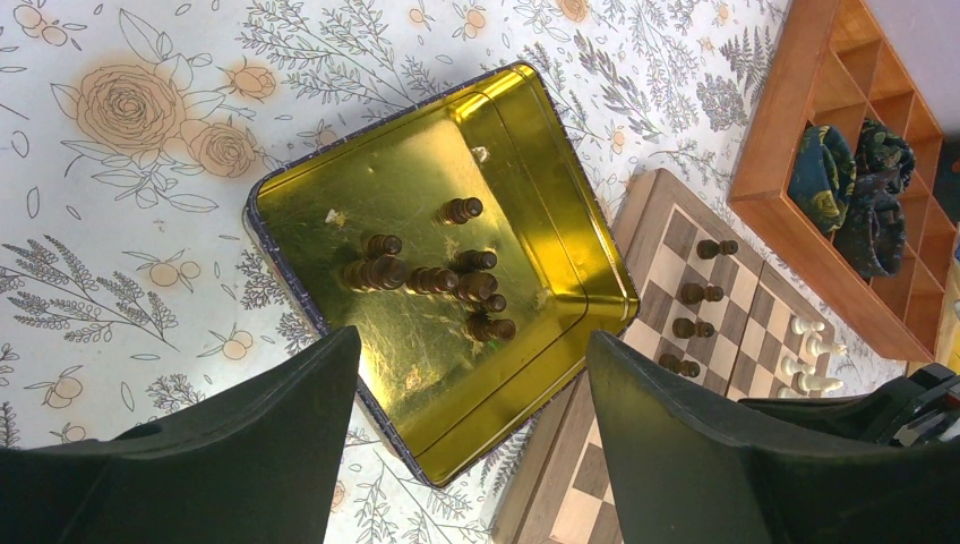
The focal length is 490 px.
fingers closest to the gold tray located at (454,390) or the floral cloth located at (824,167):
the gold tray
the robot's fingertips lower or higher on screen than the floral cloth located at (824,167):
lower
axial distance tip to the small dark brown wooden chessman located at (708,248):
17.4 cm
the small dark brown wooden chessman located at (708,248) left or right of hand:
right
